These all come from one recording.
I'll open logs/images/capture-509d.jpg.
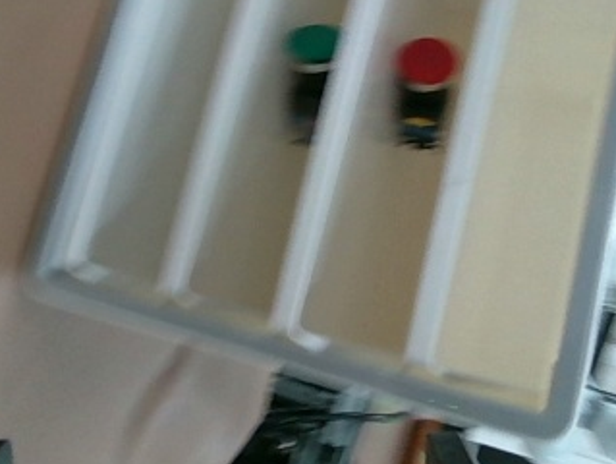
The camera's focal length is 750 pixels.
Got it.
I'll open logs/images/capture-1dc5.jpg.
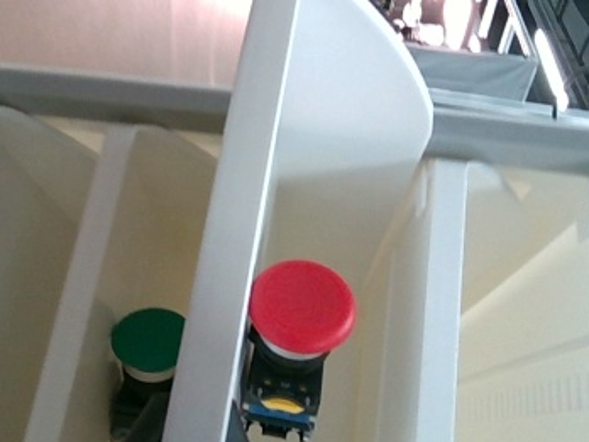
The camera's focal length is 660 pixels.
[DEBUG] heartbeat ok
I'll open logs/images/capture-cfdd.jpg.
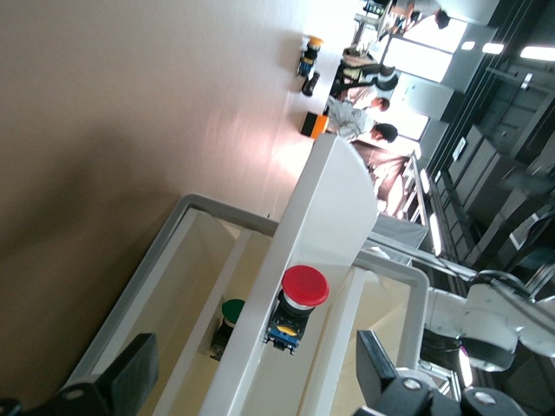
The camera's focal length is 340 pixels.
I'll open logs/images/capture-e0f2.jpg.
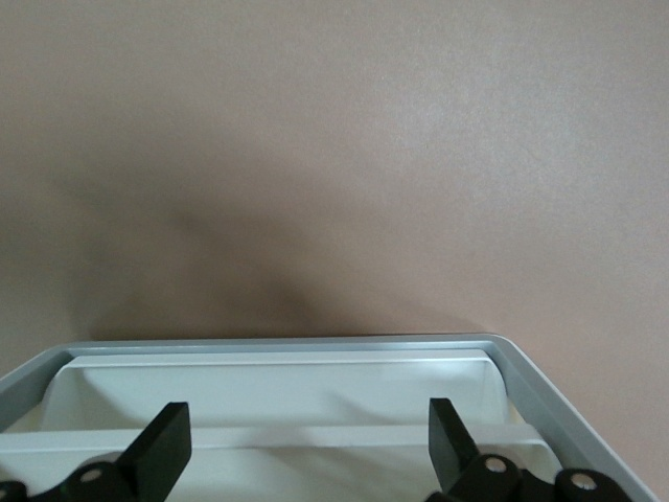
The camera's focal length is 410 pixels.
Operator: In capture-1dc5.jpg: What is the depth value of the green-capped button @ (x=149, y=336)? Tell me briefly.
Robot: I'd say 300 millimeters.
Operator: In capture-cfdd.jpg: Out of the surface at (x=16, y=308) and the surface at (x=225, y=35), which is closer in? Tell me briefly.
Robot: The surface at (x=16, y=308), I think.
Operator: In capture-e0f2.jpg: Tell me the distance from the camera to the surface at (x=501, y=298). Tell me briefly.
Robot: The surface at (x=501, y=298) sits about 245 millimeters away.
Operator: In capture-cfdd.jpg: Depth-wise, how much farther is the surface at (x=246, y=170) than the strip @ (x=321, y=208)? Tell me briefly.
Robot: 348 millimeters.
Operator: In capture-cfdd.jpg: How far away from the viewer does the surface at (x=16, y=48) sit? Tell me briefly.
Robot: The camera is 157 millimeters from the surface at (x=16, y=48).
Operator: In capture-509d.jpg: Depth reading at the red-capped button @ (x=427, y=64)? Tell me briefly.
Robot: 461 millimeters or so.
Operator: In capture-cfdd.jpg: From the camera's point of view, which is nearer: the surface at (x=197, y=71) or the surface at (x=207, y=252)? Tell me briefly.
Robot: The surface at (x=197, y=71), I think.
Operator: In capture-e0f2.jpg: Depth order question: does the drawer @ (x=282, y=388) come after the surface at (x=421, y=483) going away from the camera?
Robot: yes
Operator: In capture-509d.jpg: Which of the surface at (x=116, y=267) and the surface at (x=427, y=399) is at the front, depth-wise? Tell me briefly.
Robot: The surface at (x=427, y=399) is nearer.
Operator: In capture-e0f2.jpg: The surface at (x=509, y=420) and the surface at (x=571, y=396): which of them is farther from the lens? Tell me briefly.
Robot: That would be the surface at (x=571, y=396).
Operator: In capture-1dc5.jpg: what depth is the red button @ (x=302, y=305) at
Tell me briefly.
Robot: It's roughly 176 millimeters from the lens.
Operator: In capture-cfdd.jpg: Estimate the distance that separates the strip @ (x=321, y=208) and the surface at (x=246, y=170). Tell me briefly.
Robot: Looks like 369 millimeters.
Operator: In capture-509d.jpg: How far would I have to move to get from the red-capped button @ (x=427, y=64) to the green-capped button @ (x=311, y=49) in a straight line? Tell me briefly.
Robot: About 72 millimeters.
